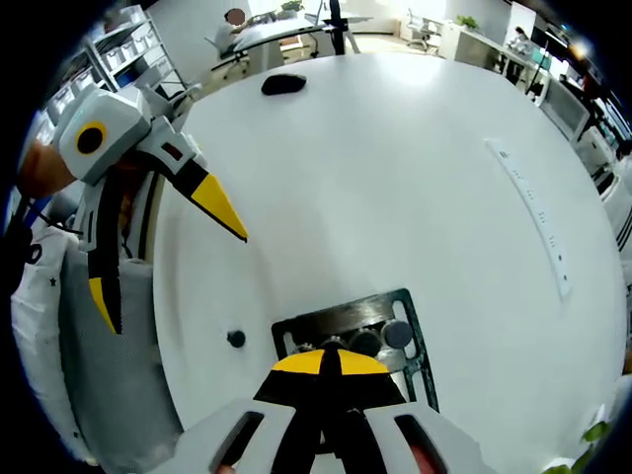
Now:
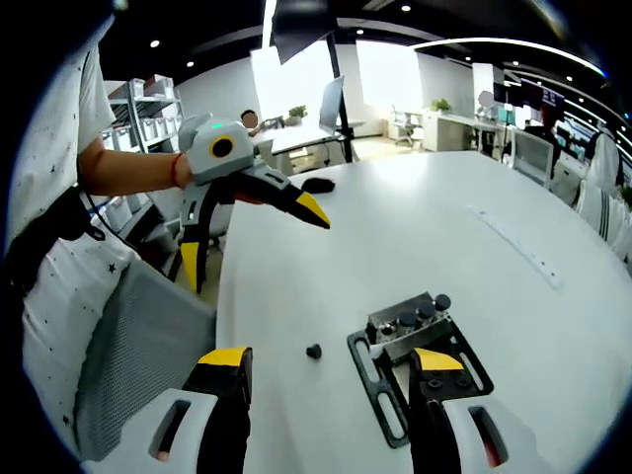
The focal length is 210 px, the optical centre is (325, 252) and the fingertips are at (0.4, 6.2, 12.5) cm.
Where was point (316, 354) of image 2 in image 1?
[237, 342]
